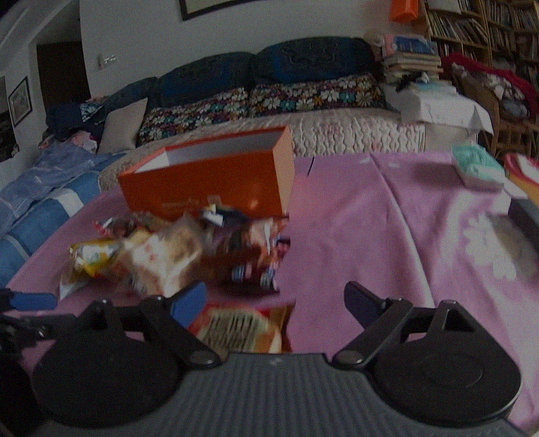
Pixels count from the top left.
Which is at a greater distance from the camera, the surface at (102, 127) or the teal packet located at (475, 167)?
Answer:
The surface at (102, 127) is the more distant one.
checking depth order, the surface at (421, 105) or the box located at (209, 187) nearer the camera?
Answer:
Should be the box located at (209, 187).
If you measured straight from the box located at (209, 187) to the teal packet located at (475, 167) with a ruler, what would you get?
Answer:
About 17.9 inches.
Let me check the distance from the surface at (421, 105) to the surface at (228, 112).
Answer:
Roughly 38.3 inches in a straight line.
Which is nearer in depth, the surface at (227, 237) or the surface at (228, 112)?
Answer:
The surface at (227, 237) sits closer.
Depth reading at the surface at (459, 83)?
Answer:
It's roughly 40.7 inches from the lens.
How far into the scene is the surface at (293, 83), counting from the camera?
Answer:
Looks like 52.6 inches.
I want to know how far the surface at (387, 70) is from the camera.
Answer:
The depth is 46.2 inches.
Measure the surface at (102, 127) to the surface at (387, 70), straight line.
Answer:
About 77.9 inches apart.
